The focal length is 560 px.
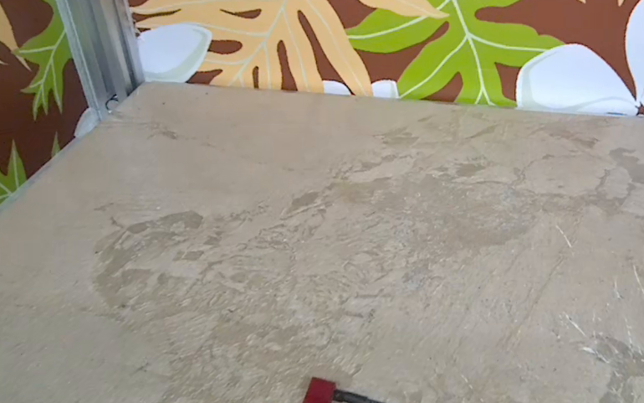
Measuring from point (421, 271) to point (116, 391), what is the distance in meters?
0.15

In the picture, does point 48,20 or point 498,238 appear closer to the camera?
point 498,238

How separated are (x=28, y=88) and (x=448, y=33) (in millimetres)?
329

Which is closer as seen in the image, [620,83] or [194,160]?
[194,160]

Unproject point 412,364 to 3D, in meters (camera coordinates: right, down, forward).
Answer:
(0.044, 0.071, 0.260)

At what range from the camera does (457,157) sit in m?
0.40

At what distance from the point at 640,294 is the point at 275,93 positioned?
1.080 feet

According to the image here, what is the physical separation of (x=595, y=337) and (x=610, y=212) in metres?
0.11

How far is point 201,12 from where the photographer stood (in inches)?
20.71

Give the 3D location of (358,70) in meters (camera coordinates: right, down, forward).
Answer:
(0.038, -0.112, 0.519)

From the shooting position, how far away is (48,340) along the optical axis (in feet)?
0.98

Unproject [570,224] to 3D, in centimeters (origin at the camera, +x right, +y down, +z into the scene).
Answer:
(15.6, 1.3, 32.7)

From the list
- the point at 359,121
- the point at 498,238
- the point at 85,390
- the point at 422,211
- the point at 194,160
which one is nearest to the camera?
the point at 85,390

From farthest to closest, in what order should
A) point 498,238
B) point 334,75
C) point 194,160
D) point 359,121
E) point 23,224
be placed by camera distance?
point 334,75 → point 359,121 → point 194,160 → point 23,224 → point 498,238

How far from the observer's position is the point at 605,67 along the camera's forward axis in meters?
0.46

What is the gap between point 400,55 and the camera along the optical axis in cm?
50.1

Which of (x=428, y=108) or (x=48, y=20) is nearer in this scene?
(x=428, y=108)

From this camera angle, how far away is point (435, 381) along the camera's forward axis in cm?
25.1

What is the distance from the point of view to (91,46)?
0.53 metres

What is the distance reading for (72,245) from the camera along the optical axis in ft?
1.16

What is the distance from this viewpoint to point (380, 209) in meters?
0.36

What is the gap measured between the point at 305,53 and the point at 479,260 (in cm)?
28.1

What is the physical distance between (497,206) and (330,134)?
14.4 centimetres
